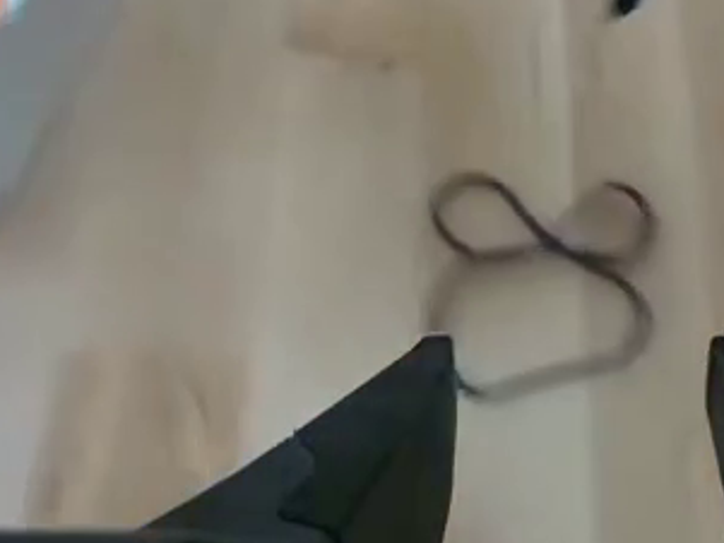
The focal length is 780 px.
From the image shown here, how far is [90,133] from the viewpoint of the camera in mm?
223

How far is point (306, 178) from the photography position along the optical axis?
0.224m

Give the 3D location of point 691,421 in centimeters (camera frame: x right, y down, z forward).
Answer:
(9.3, 4.3, 21.0)

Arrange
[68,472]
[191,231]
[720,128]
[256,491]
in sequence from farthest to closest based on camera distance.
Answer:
1. [720,128]
2. [191,231]
3. [68,472]
4. [256,491]

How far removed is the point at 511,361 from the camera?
0.212 metres

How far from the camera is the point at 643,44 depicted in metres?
0.254

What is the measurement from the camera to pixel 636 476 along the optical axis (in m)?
0.204

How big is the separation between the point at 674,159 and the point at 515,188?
0.186 feet

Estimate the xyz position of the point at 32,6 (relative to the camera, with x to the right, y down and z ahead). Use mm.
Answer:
(-70, -58, 183)

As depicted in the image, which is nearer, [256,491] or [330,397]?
[256,491]

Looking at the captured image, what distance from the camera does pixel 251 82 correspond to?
0.233 meters

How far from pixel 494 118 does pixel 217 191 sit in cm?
8.4

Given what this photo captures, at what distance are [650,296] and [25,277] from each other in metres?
0.166

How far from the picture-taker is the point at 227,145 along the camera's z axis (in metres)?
0.225

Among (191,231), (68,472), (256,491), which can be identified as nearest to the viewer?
(256,491)

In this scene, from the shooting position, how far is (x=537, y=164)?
0.233 metres

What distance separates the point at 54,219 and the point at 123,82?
4.3cm

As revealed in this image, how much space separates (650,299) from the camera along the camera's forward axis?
0.221 m

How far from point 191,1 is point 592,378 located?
0.529 feet

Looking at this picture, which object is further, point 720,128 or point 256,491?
point 720,128

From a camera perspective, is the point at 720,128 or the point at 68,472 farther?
the point at 720,128

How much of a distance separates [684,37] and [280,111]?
0.143 meters

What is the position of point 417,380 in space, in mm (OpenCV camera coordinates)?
(7, 13, 91)
